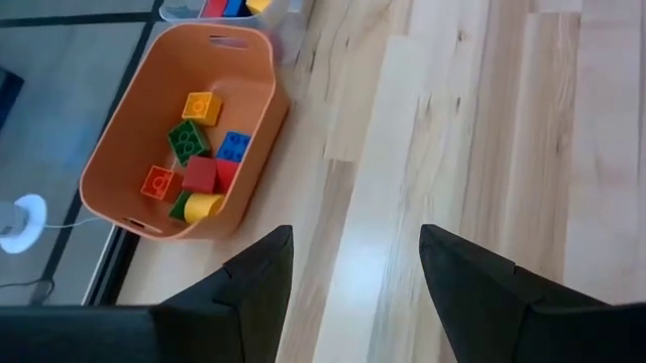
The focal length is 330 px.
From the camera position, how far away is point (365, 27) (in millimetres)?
363

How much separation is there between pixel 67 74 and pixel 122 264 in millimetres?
2077

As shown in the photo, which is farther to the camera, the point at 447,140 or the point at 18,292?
the point at 18,292

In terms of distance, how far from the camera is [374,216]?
0.297 m

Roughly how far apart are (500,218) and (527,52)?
162 mm

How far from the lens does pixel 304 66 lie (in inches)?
14.62

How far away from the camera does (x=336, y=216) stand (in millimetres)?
306

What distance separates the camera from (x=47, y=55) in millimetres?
1945

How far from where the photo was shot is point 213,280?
6.8 cm

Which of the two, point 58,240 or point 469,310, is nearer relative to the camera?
point 469,310

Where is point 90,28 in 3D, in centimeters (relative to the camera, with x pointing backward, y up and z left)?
(-191.5, 92.3, 139.7)

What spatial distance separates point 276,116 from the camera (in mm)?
327

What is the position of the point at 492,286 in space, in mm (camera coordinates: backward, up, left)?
(-67, -21, -34)

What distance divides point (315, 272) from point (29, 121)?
2267 mm

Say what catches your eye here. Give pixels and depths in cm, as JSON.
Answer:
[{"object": "orange bowl", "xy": [132, 120], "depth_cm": 33.0}]

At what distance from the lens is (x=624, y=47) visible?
11.02 inches

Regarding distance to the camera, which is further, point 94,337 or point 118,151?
point 118,151

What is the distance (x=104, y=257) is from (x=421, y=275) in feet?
1.055
